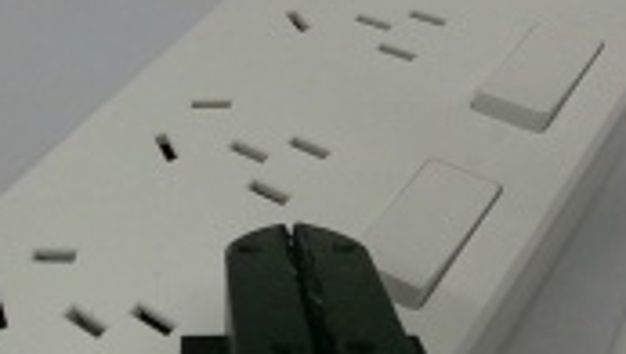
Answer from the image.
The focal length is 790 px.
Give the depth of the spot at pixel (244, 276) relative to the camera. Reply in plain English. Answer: Somewhere near 91 mm.
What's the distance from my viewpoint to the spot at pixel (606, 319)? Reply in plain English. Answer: The camera is 146 mm from the spot at pixel (606, 319).
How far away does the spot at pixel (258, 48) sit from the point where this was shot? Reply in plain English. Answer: I'd say 165 mm.
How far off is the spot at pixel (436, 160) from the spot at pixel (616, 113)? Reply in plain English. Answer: 34 mm or so.
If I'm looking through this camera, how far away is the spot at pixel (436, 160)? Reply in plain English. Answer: The depth is 140 mm.
